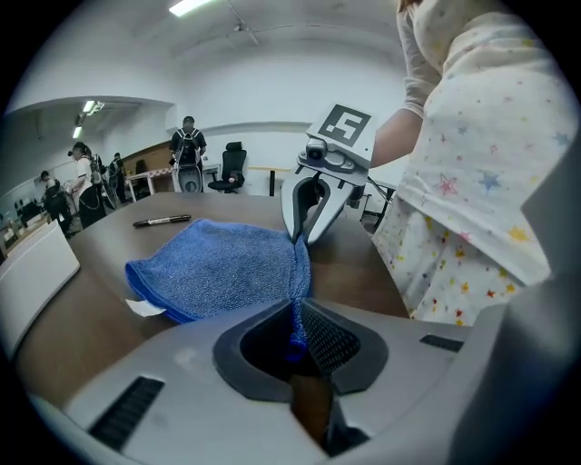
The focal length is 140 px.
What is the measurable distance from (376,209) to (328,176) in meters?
2.593

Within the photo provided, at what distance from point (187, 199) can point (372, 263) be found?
19.94 inches

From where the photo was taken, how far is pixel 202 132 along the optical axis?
80.01 inches

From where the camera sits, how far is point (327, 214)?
0.168 meters

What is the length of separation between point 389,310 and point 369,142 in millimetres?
183

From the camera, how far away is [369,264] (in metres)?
0.169

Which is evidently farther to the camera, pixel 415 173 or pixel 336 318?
pixel 415 173

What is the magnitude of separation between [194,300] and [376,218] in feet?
8.906

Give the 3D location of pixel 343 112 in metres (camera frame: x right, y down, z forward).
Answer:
(0.063, -0.153, 0.135)

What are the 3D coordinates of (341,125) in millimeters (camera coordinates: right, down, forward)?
(59, -132, 139)

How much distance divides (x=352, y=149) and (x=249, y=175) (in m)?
2.595

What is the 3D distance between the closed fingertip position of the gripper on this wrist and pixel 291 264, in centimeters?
4.2

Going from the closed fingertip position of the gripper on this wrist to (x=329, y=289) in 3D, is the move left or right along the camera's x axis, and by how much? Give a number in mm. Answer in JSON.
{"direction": "right", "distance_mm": 29}

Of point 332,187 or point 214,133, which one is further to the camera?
point 214,133

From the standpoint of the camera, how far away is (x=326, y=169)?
0.173 metres

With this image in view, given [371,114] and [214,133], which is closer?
[371,114]

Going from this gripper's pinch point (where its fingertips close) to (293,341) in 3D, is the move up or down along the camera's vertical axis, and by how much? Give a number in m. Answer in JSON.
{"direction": "down", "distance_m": 0.037}

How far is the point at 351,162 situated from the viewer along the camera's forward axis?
0.157 m

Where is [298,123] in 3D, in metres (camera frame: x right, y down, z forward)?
(0.075, -1.768, 1.885)

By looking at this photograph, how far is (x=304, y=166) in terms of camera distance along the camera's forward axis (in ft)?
0.609

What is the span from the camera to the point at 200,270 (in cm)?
13.0

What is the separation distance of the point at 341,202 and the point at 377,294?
11.5 cm

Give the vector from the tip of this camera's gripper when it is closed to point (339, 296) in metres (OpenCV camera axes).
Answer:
(0.037, 0.010, 0.016)

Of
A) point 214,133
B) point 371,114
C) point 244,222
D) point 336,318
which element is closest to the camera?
point 336,318

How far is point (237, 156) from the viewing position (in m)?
2.152

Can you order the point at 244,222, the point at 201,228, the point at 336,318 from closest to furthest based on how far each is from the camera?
the point at 336,318 < the point at 201,228 < the point at 244,222

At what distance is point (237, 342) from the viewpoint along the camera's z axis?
5.0 cm
